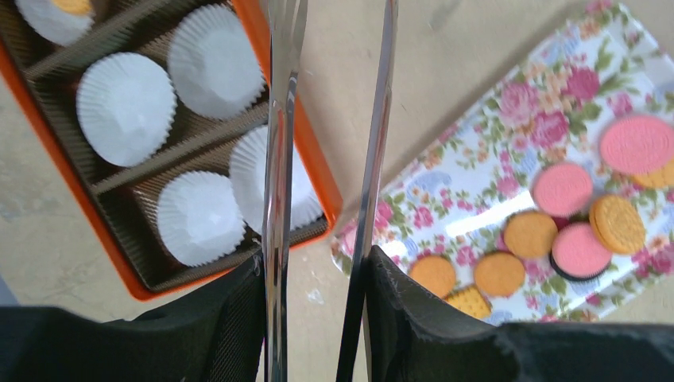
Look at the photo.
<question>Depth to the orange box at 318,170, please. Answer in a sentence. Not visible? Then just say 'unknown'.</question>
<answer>The orange box at 318,170 has a depth from the camera of 0.263 m.</answer>
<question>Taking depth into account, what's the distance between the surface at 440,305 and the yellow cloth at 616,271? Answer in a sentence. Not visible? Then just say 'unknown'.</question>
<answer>unknown</answer>
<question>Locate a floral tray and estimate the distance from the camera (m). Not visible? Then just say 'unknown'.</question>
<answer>493,135, 0.282 m</answer>
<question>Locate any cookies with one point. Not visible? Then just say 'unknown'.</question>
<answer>563,190</answer>
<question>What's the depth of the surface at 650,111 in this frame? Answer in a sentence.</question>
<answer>From where the picture was taken, the surface at 650,111 is about 0.263 m away.</answer>
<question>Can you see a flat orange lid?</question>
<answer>no</answer>
